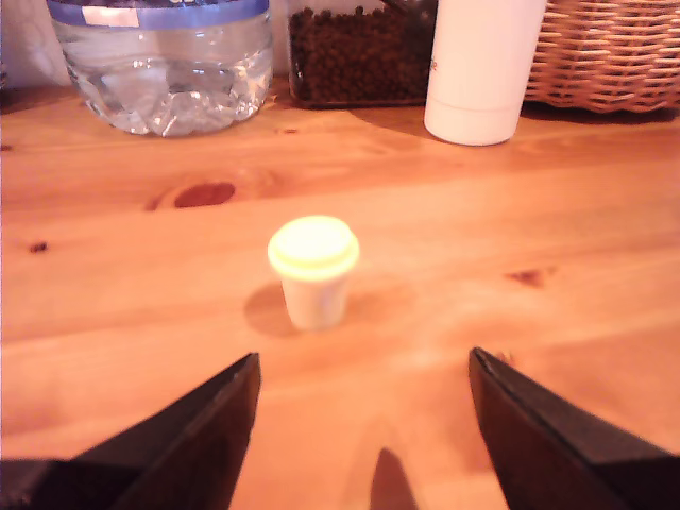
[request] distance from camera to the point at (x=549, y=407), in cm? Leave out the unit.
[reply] 9.5
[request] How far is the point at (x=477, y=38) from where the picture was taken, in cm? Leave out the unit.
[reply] 30.7
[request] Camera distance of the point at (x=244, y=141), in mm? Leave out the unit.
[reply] 355
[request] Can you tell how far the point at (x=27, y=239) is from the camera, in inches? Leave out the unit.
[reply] 10.2
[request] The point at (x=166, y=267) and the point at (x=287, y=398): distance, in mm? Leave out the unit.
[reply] 102
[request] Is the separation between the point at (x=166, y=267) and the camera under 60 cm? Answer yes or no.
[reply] yes
